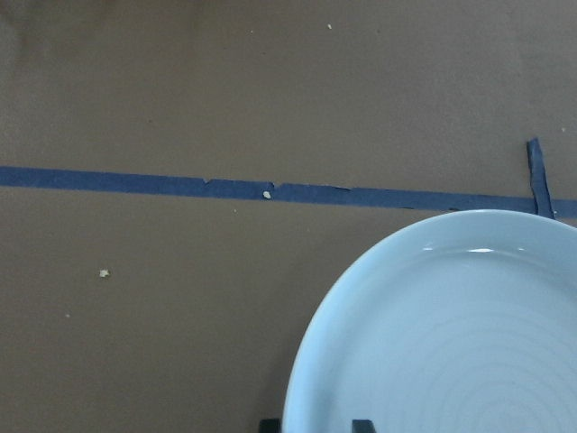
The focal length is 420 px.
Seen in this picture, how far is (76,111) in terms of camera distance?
0.666ft

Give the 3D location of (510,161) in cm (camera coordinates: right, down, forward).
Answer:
(11.5, -3.0, 21.8)

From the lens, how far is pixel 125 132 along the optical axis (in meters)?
0.201

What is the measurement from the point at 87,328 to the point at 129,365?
2.3cm

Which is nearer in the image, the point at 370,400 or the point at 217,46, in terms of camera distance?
the point at 370,400

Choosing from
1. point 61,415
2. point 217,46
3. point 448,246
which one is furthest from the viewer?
point 217,46

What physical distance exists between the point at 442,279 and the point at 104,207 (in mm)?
151

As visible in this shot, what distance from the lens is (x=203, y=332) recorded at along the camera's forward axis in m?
0.173

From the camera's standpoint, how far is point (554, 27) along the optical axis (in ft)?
0.840

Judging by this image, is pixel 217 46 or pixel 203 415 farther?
pixel 217 46

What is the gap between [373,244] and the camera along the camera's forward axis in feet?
0.635

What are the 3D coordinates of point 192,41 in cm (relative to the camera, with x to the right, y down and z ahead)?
(-5.2, -9.5, 22.5)

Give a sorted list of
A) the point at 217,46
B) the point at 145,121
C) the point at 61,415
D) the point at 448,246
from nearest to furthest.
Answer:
1. the point at 61,415
2. the point at 448,246
3. the point at 145,121
4. the point at 217,46

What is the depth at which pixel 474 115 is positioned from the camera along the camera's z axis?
0.226m

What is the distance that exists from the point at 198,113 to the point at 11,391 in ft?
0.466

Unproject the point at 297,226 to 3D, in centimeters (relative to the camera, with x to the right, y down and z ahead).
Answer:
(0.4, 0.4, 19.3)

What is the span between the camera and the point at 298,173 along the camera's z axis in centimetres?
20.3

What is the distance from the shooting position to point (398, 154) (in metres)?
0.212

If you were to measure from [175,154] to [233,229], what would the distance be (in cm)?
4.7

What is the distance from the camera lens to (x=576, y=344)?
0.178m

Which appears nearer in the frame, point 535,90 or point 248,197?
point 248,197

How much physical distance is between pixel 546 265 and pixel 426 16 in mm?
158

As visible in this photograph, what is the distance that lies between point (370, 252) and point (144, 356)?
0.099 metres
